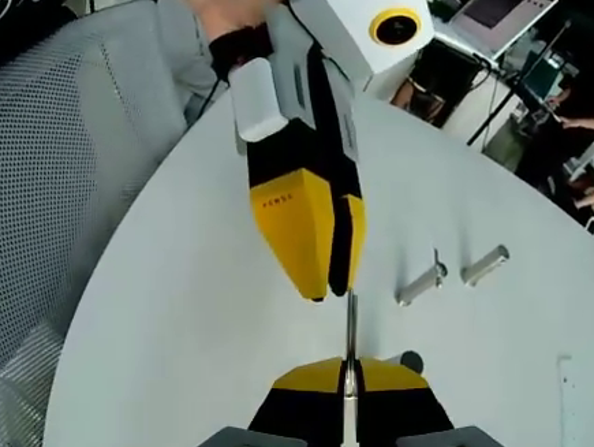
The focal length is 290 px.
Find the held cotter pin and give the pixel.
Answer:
(351, 327)

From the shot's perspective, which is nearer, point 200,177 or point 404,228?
point 200,177

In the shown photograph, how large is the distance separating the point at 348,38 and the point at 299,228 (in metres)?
0.104

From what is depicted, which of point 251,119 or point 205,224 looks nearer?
point 251,119

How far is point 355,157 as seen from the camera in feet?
0.507

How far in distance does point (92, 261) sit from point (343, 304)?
0.803 feet

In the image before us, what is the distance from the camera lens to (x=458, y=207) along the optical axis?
376 millimetres

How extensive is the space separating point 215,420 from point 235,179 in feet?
0.724

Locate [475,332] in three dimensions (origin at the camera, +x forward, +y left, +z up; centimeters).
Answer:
(25.5, -19.2, -12.0)

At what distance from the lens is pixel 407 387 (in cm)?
7.5

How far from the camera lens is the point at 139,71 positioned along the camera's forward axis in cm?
24.8

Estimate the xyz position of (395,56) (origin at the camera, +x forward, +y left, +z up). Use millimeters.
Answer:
(139, -53, 97)

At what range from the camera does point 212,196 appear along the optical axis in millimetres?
271

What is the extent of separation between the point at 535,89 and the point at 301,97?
75.61 inches

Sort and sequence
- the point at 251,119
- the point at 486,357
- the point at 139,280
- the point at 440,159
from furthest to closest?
the point at 440,159 > the point at 486,357 > the point at 139,280 > the point at 251,119

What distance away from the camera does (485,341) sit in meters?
0.251

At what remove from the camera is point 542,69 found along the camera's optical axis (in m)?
1.071

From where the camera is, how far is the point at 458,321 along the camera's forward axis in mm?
259
